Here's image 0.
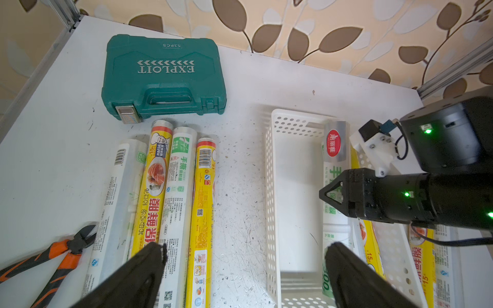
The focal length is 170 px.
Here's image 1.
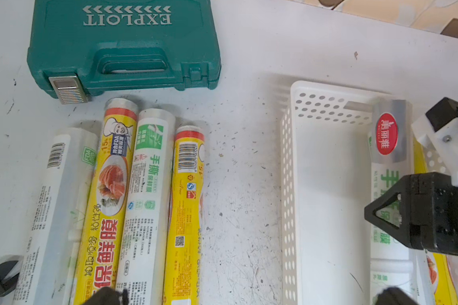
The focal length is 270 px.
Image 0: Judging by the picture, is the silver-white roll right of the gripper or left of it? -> right
